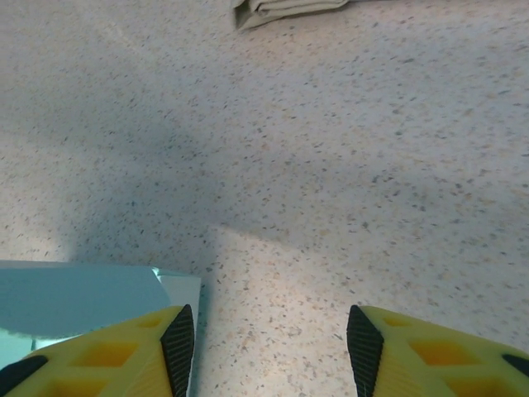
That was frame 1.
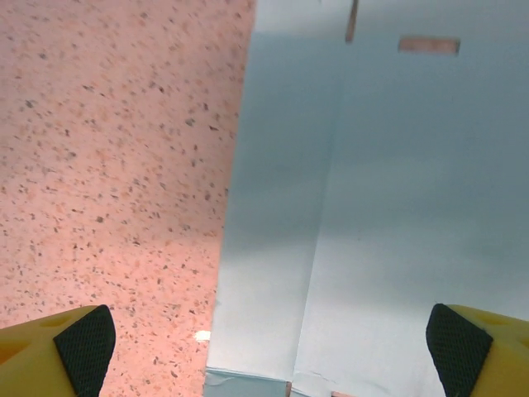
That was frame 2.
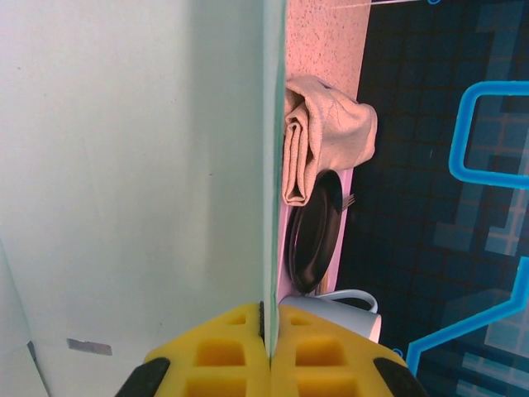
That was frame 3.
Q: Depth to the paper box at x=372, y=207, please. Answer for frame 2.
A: About 128 millimetres.
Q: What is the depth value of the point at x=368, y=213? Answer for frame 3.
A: About 504 millimetres.
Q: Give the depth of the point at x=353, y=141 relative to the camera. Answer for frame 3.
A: About 368 millimetres.
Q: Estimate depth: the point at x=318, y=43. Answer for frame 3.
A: About 338 millimetres.
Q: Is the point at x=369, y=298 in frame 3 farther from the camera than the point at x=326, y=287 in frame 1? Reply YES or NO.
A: YES.
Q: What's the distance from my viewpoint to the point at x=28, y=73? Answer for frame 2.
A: About 171 millimetres.
